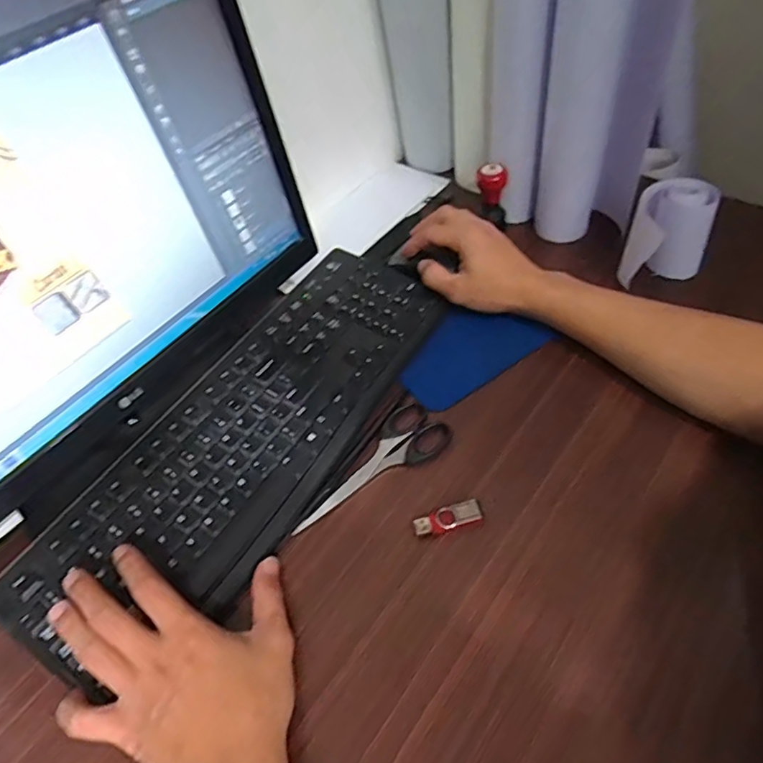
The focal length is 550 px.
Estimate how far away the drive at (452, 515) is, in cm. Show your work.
Edge pixels: (414, 530), (481, 508)
True size ≈ 5.4 cm
Size in pixels = √((481 − 414)² + (530 − 508)²) = 71 px
Depth = focal length × true size / size in pixels = 550 × 5.4 / 71 = 41.8 cm
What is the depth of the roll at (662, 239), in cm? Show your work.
Edge pixels: (661, 180), (628, 288)
True size ≈ 11.3 cm
Size in pixels = √((661 − 628)² + (288 − 180)²) = 113 px
Depth = focal length × true size / size in pixels = 550 × 11.3 / 113 = 55.0 cm
